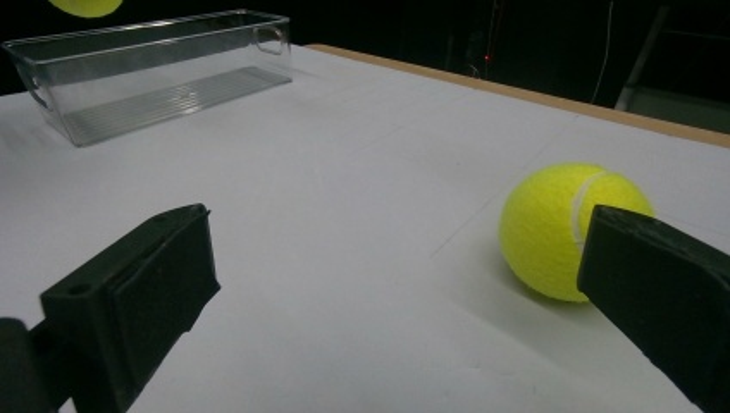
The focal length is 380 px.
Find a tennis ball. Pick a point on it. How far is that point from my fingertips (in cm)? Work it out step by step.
Where the fingertips would meet: pixel (393, 228), depth ~ 11.2 cm
Tennis ball: pixel (551, 202), depth ~ 15.9 cm
Forward = object depth - fingertip depth = 15.9 - 11.2 = 4.7 cm
Right of the fingertips ~ 7.1 cm
Down from the fingertips ~ -0.8 cm
Total distance = sqrt(forward**2 + right**2 + down**2) = sqrt(4.7**2 + 7.1**2 + (-0.8)**2) = 8.6 cm
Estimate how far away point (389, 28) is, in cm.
137.3
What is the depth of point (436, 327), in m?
0.17
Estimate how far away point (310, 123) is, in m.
0.37
